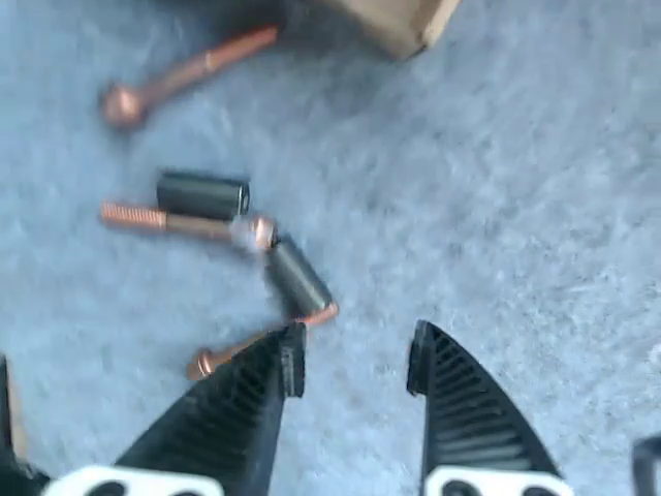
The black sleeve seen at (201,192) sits 18.4 cm from the camera.
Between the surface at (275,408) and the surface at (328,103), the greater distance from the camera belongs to the surface at (328,103).
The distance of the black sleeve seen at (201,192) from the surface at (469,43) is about 12.0 cm.
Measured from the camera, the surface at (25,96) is 18.7 cm away.
